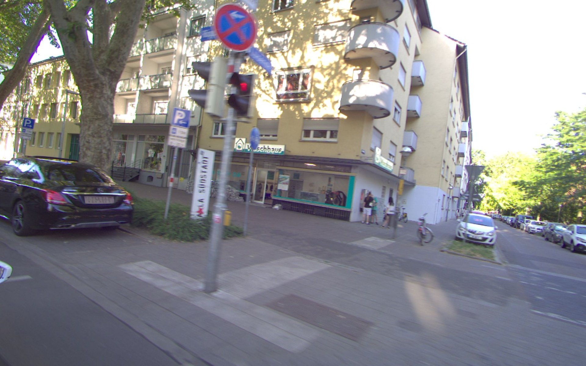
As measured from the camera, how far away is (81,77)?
8671 millimetres

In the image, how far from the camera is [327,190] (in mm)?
22245

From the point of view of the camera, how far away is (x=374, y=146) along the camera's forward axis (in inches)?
723

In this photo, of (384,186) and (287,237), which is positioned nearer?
(287,237)

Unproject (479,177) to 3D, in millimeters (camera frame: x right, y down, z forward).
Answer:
(7809, -578, 12741)

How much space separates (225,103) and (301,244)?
17.5ft

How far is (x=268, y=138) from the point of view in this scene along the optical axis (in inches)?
764

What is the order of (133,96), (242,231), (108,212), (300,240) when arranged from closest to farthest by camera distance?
(108,212)
(242,231)
(300,240)
(133,96)

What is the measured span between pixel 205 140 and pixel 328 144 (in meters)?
9.94

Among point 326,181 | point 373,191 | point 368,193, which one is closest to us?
point 368,193

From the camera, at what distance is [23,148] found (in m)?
39.7

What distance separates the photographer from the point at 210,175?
25.1 feet

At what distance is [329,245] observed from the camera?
879cm

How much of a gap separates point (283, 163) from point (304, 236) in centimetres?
955

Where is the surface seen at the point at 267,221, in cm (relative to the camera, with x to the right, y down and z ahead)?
(-109, 122, 1244)

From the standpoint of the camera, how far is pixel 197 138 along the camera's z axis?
22.2 meters

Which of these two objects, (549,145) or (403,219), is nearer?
(403,219)

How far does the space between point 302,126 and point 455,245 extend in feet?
33.4

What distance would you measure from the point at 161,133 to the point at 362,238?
19.9 m

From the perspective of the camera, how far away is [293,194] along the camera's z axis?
22.4 meters

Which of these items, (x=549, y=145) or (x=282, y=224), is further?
(x=549, y=145)

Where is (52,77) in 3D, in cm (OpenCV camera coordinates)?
(-2914, -1313, 3629)

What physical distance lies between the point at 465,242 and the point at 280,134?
1155 centimetres
